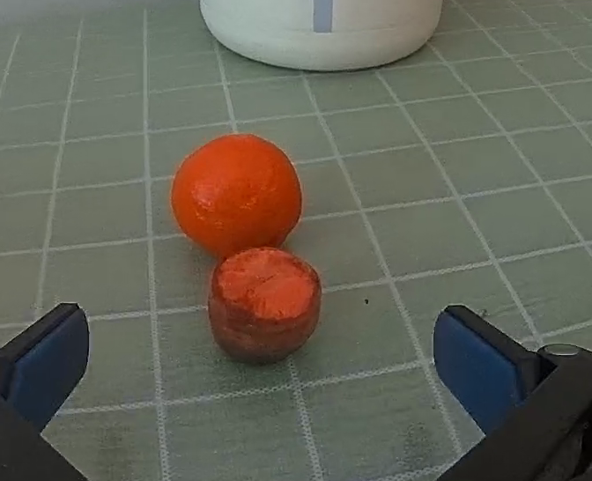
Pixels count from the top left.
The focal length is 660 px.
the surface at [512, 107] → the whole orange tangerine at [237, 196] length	15.2 centimeters.
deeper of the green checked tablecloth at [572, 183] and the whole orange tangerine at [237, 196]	The green checked tablecloth.
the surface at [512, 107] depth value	27.8 centimeters.
